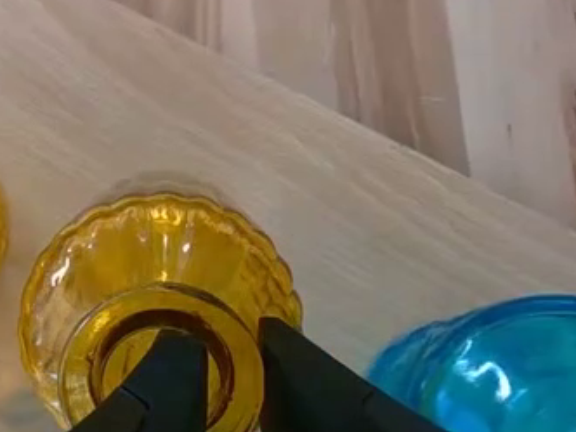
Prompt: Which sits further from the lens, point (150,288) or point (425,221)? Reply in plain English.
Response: Point (425,221) is the farther one.

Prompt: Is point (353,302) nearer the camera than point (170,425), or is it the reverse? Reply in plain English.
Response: Point (170,425) is closer.

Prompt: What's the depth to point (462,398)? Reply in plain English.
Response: Roughly 0.119 metres.

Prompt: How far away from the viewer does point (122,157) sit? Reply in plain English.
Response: About 0.205 metres.

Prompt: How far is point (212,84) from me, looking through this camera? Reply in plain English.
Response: The camera is 0.214 metres from point (212,84).

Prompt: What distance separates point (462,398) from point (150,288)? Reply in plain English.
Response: roughly 0.068 metres

